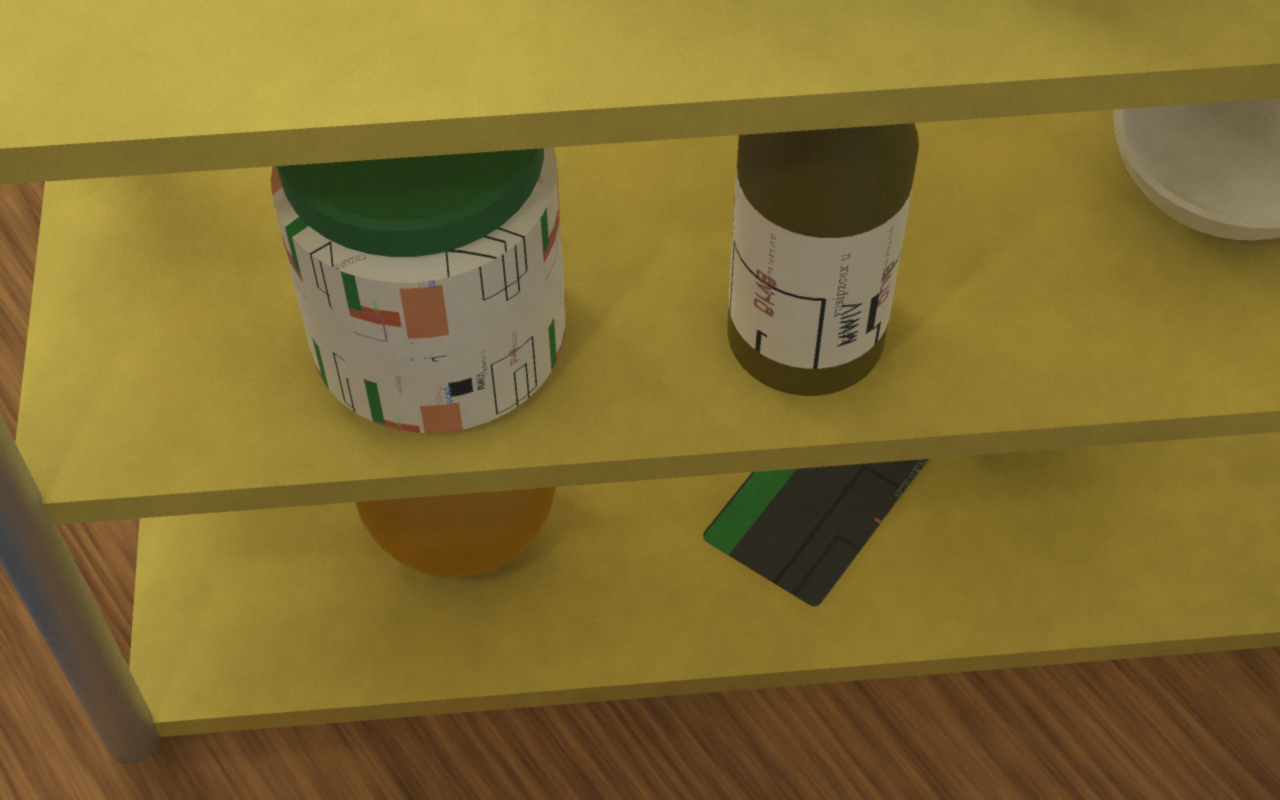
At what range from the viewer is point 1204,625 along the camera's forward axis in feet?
2.380

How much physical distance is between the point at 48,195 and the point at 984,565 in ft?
1.215

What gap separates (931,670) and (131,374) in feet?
1.040

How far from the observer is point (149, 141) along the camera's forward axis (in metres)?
0.449

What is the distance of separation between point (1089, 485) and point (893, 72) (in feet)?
1.122

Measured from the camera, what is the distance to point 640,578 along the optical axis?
2.420 ft

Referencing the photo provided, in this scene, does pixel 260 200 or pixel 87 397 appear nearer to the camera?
pixel 87 397

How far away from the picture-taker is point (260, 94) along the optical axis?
0.456 meters

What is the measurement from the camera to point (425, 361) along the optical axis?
551 mm

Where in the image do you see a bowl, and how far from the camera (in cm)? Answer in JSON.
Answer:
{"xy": [1208, 164], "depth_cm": 64.3}

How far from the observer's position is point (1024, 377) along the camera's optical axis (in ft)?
1.968

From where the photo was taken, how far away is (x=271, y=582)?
29.02 inches

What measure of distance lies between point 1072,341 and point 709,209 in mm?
126

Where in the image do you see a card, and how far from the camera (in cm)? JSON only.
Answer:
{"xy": [808, 521], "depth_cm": 75.1}

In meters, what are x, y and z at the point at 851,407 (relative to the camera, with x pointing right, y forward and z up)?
(0.066, 0.594, -0.002)

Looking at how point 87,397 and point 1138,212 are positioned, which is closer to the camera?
point 87,397

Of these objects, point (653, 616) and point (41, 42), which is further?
point (653, 616)

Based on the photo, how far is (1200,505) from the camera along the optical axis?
29.73 inches

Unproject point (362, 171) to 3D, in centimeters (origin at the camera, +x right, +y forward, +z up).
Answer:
(-7.5, 51.6, 6.2)
